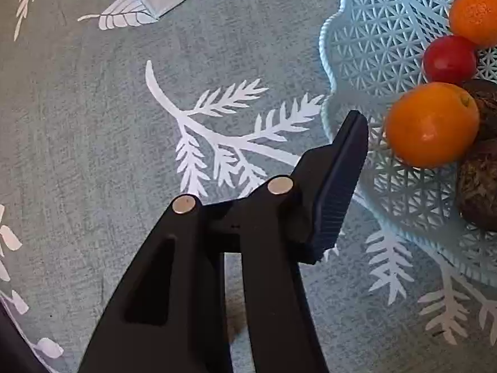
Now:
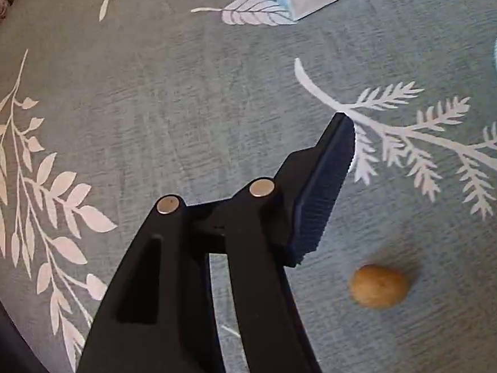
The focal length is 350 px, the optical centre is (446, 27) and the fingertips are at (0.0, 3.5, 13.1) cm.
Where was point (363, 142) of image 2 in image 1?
[195, 156]
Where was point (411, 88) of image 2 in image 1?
[255, 87]
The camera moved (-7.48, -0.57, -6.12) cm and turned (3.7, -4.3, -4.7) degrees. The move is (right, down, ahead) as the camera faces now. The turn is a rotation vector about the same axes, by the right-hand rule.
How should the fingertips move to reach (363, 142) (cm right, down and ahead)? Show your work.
Match in image 1: (195, 156)
Lens distortion: too large to triangulate
Depth by eye ≈ 20.8 cm
Right of the camera ≈ -5.2 cm
Down from the camera ≈ 7.2 cm
Offset = (right, down, depth) − fingertips = (-5.2, 7.2, 20.8) − (0.0, 3.5, 13.1) = (-5.2, 3.7, 7.7) cm
Would closing now pinch that exact spot? no
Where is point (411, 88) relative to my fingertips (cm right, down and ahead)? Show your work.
Match in image 1: (255, 87)
Lens distortion: too large to triangulate
Depth by eye ≈ 24.5 cm
Right of the camera = (x − centre x) × depth ÷ focal length = (411 − 446) × 24.5 ÷ 350 = -2.5 cm
Down from the camera = (y − centre y) × depth ÷ focal length = (88 − 27) × 24.5 ÷ 350 = 4.3 cm
Offset = (right, down, depth) − fingertips = (-2.5, 4.3, 24.5) − (0.0, 3.5, 13.1) = (-2.5, 0.8, 11.4) cm
Would closing now pinch that exact spot? no
